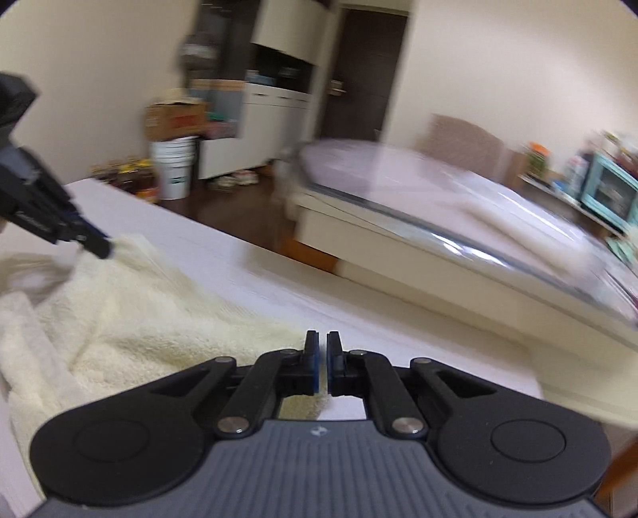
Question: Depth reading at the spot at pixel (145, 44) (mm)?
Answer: 1246

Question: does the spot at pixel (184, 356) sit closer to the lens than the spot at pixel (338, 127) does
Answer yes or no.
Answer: yes

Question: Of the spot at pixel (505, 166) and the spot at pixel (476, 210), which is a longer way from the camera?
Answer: spot at pixel (505, 166)

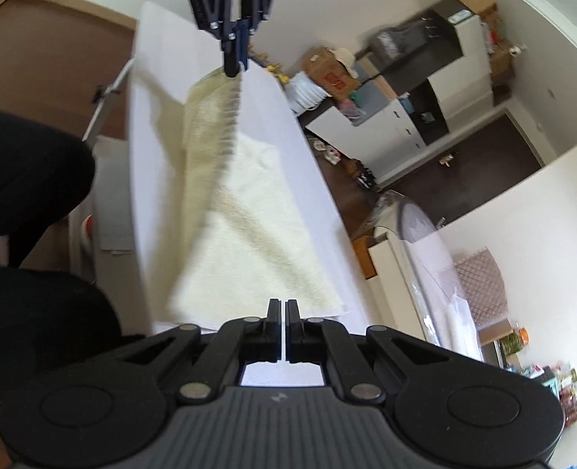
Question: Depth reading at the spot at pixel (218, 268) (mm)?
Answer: 240

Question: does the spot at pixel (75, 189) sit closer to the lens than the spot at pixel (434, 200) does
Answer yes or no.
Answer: yes

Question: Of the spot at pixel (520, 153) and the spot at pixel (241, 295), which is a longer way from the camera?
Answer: spot at pixel (520, 153)

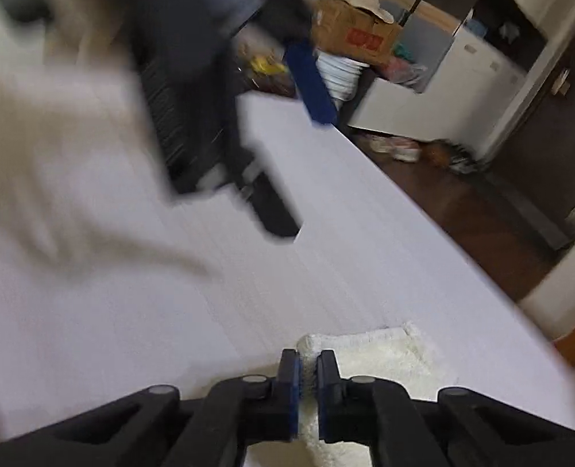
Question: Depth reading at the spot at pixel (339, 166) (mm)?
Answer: 413

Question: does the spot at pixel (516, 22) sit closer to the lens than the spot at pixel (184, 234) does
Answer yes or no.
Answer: no

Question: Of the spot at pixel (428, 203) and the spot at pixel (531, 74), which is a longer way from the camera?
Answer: spot at pixel (531, 74)

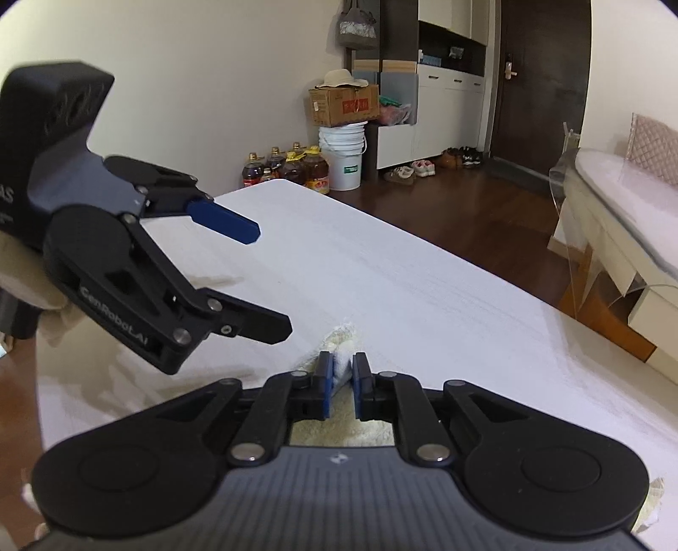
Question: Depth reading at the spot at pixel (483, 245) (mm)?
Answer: 1513

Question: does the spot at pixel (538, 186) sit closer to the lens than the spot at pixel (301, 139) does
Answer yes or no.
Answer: no

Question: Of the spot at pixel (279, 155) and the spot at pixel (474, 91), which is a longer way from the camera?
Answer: spot at pixel (474, 91)

